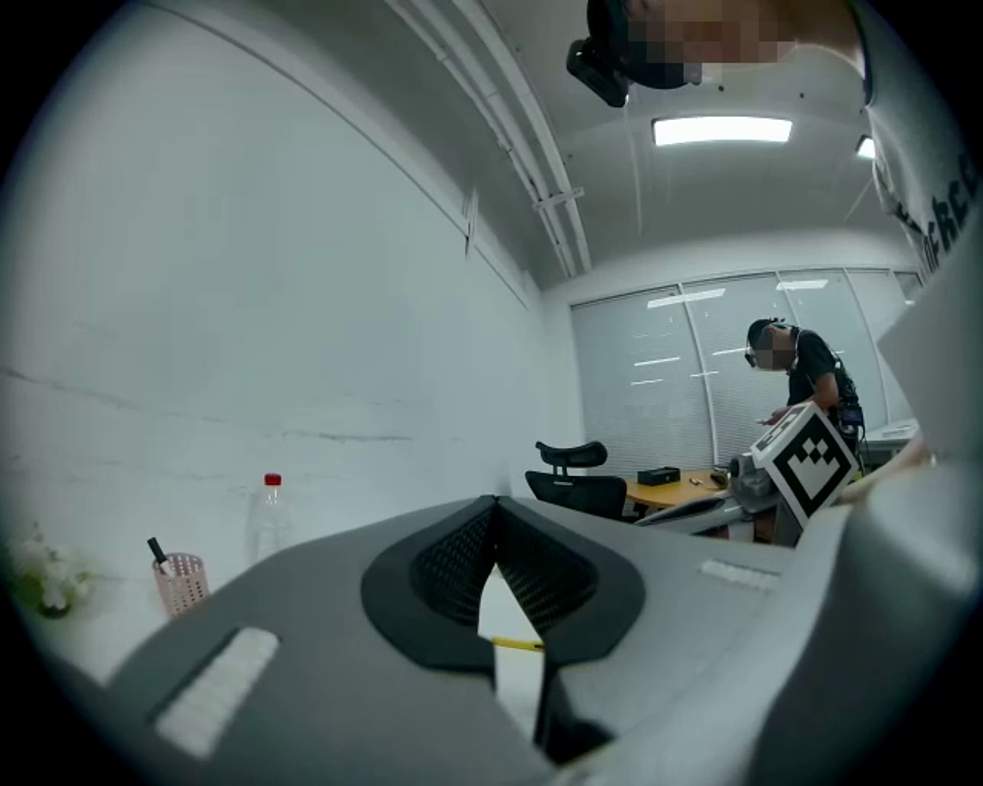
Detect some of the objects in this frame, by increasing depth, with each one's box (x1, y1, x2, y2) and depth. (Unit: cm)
wooden desk: [627, 471, 725, 510]; 89.0 cm
black office chair: [525, 442, 627, 520]; 89.2 cm
black box: [637, 467, 680, 487]; 111.5 cm

